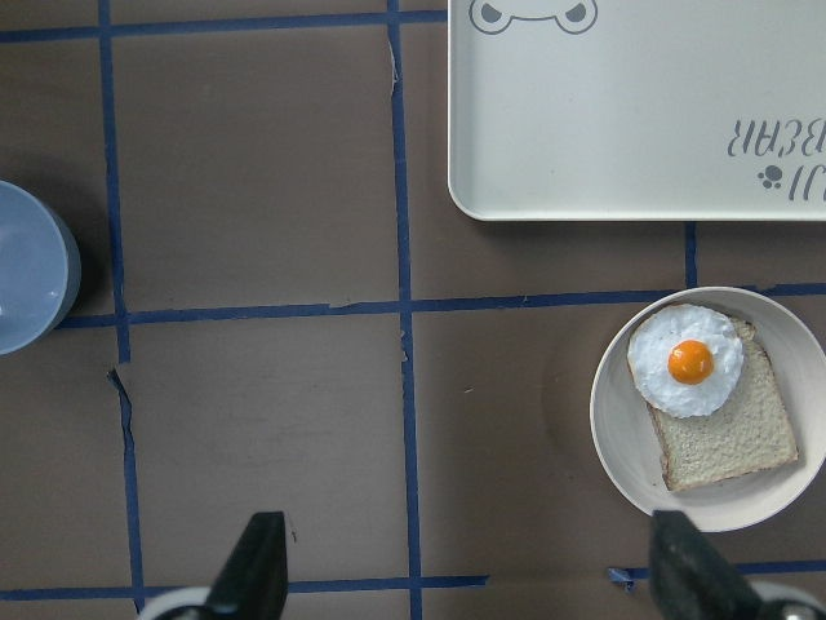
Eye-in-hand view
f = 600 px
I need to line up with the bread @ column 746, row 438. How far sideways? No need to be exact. Right 0.25 m
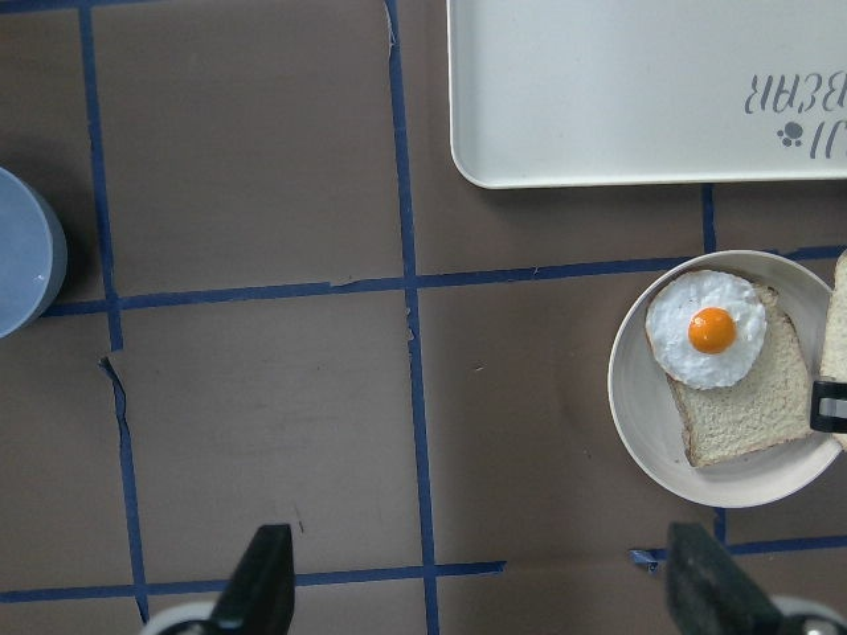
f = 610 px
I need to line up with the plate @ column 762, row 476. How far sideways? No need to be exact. Right 0.25 m
